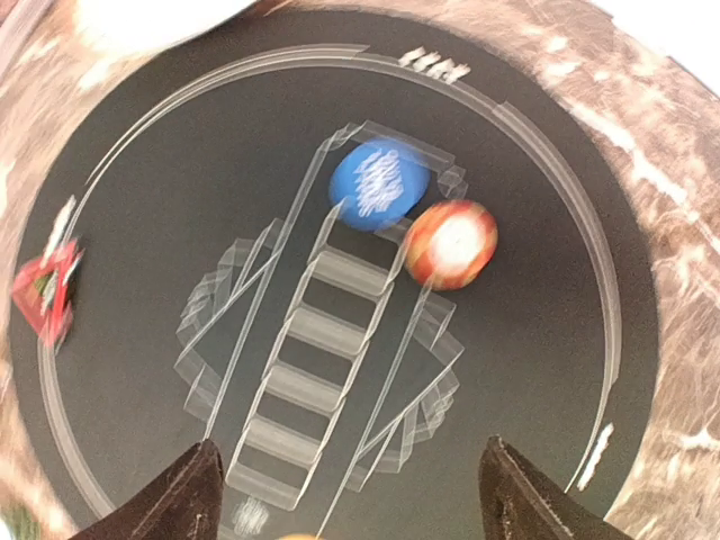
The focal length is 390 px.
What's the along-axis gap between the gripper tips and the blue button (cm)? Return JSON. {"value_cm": 15.7}
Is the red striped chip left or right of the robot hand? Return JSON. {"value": "right"}
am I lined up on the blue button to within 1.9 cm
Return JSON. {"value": false}
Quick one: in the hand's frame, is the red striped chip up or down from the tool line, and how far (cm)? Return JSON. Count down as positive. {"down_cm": -1.2}
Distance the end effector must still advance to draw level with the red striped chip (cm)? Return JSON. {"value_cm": 13.1}
